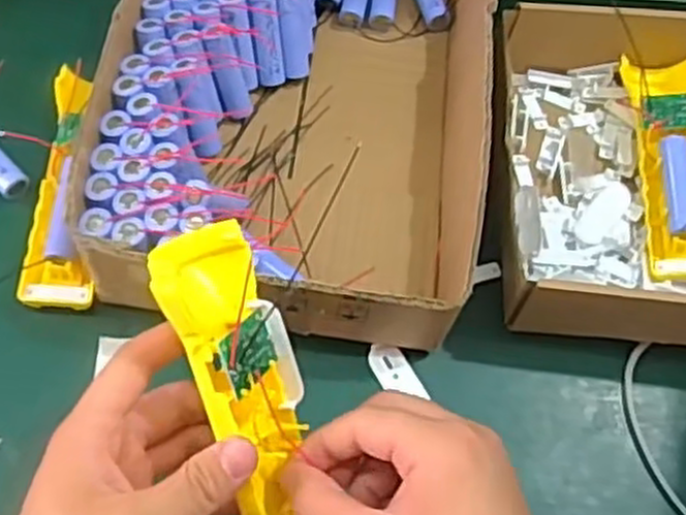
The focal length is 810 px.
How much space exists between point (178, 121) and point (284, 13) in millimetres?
121

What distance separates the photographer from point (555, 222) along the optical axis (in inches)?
20.27

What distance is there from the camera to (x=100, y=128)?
44.9cm

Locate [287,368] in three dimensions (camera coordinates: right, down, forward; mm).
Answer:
(-24, 47, 355)

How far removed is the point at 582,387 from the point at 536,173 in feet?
0.46

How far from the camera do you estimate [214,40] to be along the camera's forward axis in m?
0.49

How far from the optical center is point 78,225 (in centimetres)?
42.1

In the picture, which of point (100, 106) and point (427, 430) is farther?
point (100, 106)

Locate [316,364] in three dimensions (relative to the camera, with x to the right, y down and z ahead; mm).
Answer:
(-16, 62, 489)

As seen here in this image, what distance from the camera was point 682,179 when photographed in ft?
1.65

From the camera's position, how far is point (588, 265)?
505 mm

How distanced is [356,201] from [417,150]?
0.191 ft

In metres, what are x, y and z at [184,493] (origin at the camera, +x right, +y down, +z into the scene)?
(-0.060, 0.088, 0.314)

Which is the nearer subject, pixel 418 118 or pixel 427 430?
pixel 427 430

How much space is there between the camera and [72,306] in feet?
1.54

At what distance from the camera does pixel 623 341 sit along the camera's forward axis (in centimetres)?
49.9

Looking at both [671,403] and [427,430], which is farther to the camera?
[671,403]

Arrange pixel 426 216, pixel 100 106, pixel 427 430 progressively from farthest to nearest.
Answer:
1. pixel 426 216
2. pixel 100 106
3. pixel 427 430

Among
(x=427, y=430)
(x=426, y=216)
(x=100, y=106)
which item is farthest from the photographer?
(x=426, y=216)

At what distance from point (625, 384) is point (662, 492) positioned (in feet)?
0.20

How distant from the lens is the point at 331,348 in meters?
0.49

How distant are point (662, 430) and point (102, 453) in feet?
1.07

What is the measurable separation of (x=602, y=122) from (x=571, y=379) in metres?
0.18
